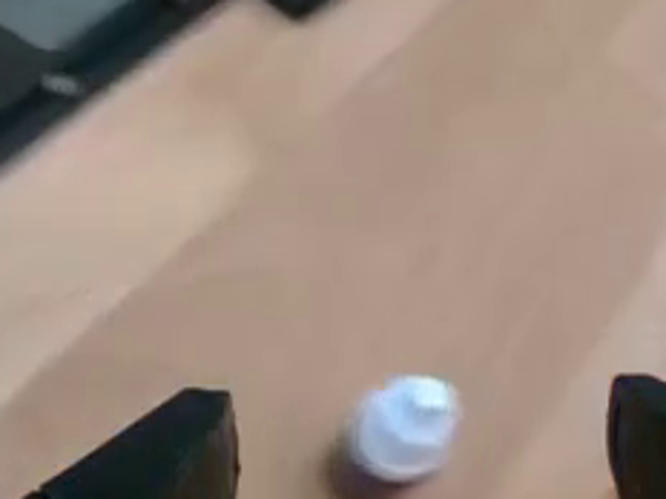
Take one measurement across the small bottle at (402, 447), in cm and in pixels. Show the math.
Physical size ≈ 1.8 cm
Edges: (354, 421), (437, 467)
Apparent size = √((437 − 354)² + (467 − 421)²) = 95 px
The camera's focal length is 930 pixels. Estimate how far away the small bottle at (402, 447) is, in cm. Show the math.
Depth = focal length × physical size / apparent size = 930 × 1.8 / 95 = 17.6 cm
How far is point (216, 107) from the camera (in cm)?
23.7
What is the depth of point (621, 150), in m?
0.259
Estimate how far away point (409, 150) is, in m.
0.243
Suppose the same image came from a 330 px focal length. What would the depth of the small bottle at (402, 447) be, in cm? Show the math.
Depth = focal length × physical size / apparent size = 330 × 1.8 / 95 = 6.3 cm
